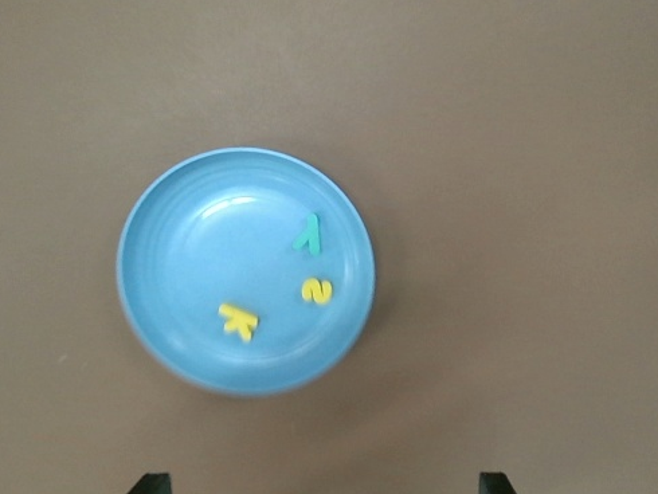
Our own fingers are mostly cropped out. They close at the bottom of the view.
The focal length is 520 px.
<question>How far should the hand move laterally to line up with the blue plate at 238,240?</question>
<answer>left by 89 millimetres</answer>
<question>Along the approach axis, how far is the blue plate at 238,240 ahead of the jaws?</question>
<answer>approximately 264 millimetres</answer>
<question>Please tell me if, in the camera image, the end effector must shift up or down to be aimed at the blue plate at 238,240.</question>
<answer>up</answer>
